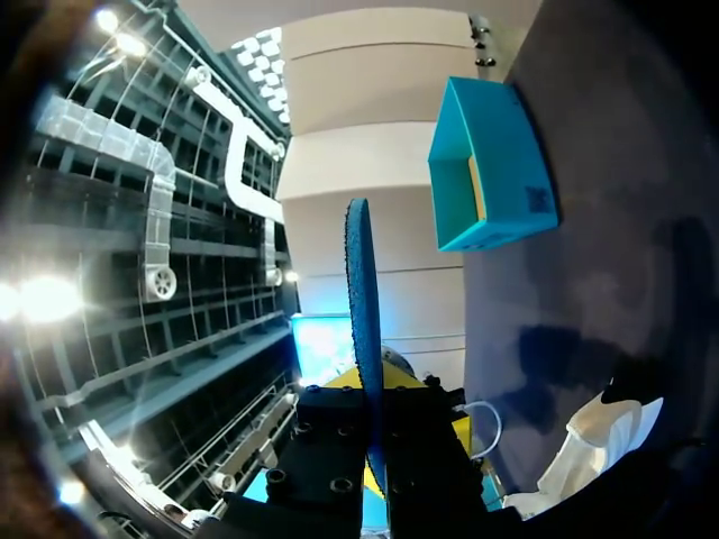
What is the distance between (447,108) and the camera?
1.311 feet

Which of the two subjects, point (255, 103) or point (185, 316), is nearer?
point (185, 316)

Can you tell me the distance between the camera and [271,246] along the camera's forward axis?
596.9 centimetres

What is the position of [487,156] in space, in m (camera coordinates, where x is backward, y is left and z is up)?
(-0.295, -0.169, 0.181)

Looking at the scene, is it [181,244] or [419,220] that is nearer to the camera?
[419,220]

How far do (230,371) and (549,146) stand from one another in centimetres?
596.3

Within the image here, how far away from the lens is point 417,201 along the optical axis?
5.307 ft

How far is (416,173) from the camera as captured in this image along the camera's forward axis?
5.113 ft

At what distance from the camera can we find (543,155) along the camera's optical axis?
0.288m

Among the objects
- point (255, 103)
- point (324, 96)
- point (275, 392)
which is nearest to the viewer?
point (324, 96)

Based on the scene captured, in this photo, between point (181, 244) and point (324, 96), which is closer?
point (324, 96)

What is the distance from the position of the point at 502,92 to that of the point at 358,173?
1.415 m

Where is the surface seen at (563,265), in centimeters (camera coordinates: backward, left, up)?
(-29.0, -30.0, 1.7)

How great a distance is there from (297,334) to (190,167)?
448.0 centimetres

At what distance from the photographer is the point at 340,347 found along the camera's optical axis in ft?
5.659

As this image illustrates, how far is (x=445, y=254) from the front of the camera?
1.850 m

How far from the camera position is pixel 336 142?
173.8cm

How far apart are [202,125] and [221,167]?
1.179 metres

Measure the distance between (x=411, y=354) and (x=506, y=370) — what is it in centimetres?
153.4

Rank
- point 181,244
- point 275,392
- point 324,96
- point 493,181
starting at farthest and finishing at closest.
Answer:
point 275,392, point 181,244, point 324,96, point 493,181

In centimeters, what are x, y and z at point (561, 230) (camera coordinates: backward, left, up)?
(-28.6, -29.6, 7.3)

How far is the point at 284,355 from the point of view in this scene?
6.717 m

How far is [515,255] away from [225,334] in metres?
6.093
